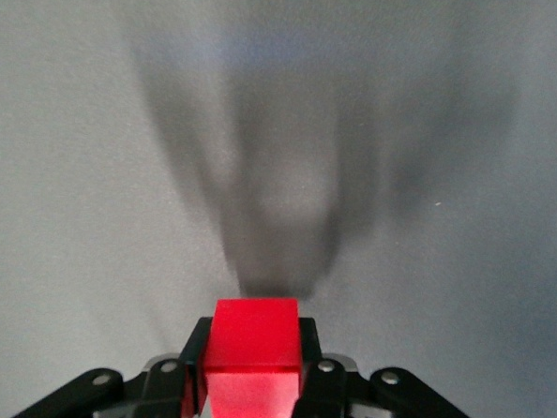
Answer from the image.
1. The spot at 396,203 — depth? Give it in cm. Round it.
It's roughly 16 centimetres from the lens.
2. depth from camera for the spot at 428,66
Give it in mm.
Depth: 130 millimetres.
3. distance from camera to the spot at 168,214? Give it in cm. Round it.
Close to 16 centimetres.
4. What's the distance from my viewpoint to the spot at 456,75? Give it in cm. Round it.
It's 13 centimetres away.
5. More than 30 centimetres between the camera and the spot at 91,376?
no
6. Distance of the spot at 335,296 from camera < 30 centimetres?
yes
